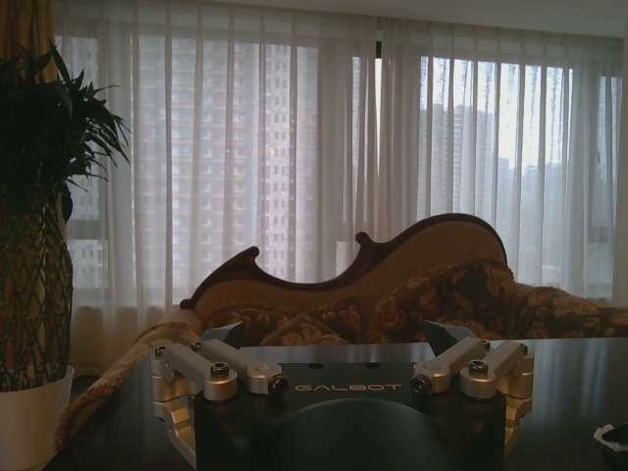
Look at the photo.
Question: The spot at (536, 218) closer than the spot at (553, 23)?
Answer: Nope.

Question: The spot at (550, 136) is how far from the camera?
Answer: 2.74 m.

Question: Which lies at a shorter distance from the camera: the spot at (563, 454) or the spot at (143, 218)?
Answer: The spot at (563, 454).

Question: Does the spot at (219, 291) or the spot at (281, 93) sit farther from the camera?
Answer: The spot at (281, 93).

